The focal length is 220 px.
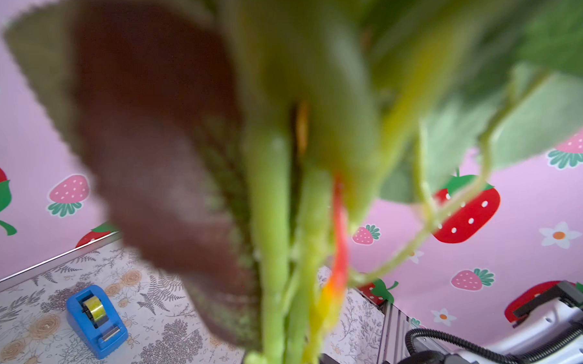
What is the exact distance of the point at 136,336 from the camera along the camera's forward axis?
402mm

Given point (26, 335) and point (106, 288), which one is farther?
point (106, 288)

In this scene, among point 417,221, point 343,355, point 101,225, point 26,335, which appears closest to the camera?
point 26,335

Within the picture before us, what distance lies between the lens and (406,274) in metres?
0.70

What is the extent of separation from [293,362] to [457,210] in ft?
2.27

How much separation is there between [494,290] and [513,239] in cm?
14.8

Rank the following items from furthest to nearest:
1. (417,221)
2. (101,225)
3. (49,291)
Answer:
(417,221)
(101,225)
(49,291)

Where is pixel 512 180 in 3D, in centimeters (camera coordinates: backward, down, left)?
(-53.8, -0.2, -51.6)

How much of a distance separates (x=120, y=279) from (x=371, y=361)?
647mm

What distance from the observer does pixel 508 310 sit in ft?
2.00

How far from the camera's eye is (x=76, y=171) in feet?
1.30

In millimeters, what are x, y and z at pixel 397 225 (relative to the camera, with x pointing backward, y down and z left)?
(-677, 128, -320)

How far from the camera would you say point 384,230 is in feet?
2.29

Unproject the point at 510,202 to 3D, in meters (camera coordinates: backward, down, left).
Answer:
(-0.549, 0.046, -0.524)

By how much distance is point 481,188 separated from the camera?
55.7 centimetres

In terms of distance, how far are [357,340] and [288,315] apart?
0.66 meters

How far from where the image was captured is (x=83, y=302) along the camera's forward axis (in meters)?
0.38

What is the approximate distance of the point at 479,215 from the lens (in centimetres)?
58.3

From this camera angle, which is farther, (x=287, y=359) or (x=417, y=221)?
(x=417, y=221)

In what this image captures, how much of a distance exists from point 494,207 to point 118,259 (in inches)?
36.64

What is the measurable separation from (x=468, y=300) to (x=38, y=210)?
1051mm

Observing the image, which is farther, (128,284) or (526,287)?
(526,287)

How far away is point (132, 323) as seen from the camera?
41.5 cm
